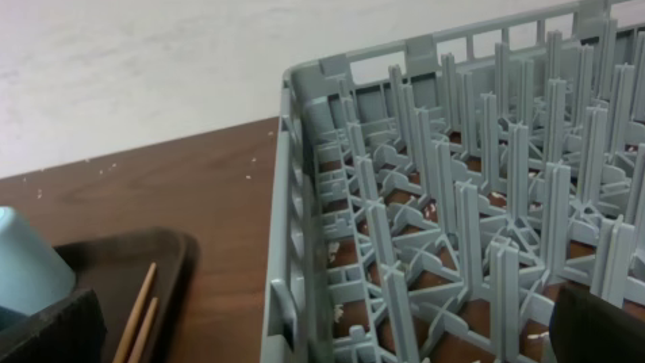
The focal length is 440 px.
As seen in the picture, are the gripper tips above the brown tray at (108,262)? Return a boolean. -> False.
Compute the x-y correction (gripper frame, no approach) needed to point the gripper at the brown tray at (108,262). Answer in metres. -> Move 0.206 m left and 0.179 m down.
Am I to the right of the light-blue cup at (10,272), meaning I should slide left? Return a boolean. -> True
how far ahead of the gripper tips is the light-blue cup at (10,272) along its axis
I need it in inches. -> The light-blue cup at (10,272): 8.0 in.
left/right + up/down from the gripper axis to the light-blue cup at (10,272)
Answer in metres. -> Shift 0.252 m left and 0.148 m down.
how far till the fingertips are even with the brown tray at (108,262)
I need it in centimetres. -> It's 25.8 cm.
